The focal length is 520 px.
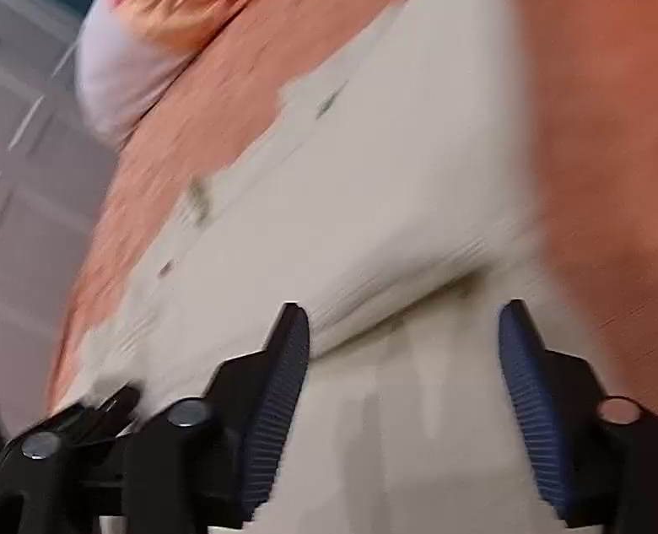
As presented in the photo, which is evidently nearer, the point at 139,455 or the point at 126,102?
the point at 139,455

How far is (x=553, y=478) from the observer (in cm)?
7.3

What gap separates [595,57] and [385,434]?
165mm

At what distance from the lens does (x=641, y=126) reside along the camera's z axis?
0.147 meters

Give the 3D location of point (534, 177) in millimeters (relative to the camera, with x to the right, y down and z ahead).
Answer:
(75, -32, 180)

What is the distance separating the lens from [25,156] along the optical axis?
4.995 feet

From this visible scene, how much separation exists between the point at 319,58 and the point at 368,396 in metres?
0.296

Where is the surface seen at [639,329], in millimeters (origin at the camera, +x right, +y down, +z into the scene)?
(86, 21, 128)

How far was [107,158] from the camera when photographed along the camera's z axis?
69.77 inches

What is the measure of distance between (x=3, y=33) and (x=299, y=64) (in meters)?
1.834

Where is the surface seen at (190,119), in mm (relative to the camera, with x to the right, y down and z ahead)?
(-198, -199, 691)

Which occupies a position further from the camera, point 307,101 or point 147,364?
point 147,364

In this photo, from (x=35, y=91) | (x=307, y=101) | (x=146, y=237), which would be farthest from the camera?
(x=35, y=91)

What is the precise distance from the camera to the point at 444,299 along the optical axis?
0.184 meters

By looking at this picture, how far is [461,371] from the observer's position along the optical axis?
16.6 centimetres

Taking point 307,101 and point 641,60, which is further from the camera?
point 307,101

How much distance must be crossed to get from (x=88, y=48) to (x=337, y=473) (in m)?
1.038

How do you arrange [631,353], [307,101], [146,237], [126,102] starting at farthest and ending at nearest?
[126,102], [146,237], [307,101], [631,353]

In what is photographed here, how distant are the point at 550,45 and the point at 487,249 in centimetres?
10.3

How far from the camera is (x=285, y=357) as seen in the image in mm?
107

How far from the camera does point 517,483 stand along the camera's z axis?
13.3 centimetres

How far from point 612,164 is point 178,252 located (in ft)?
1.238

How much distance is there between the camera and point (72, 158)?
1662 mm
